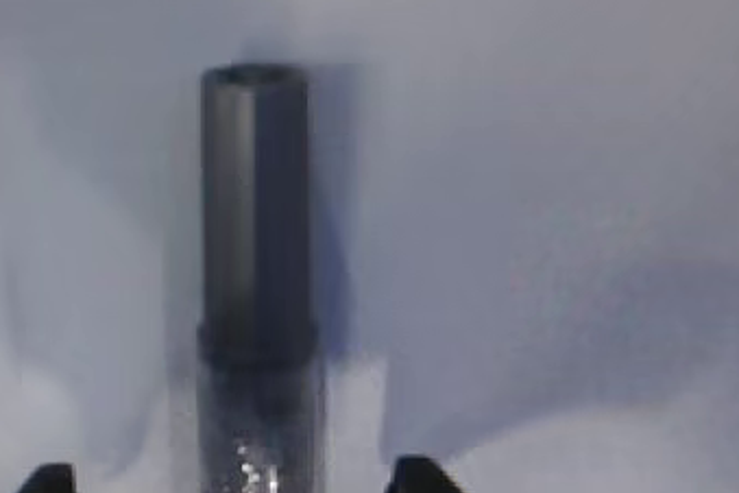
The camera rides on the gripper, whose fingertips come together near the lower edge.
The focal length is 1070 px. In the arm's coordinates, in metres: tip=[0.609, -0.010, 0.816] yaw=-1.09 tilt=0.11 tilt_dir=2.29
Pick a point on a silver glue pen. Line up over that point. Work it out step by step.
Silver glue pen: pixel (262, 378)
Going straight down, the gripper lands at: (227, 474)
Offset right in the picture ≈ 0.004 m
Offset up in the picture ≈ 0.012 m
Picture right, in the arm's axes = (cos(yaw), sin(yaw)) = (cos(-1.09), sin(-1.09)) = (0.462, -0.887)
Picture up, in the arm's axes = (-sin(yaw), cos(yaw)) = (0.887, 0.462)
Move = offset right × picture right + offset up × picture up = 0.004 × (0.462, -0.887) + 0.012 × (0.887, 0.462) = (0.012, 0.002) m
New position = tip + move = (0.609, -0.010) + (0.012, 0.002) = (0.621, -0.008) m
Length of the move = √(0.012² + 0.002²) = 0.012 m
Lined up before the move (within 0.02 m)? 0.012 < 0.02, so yes
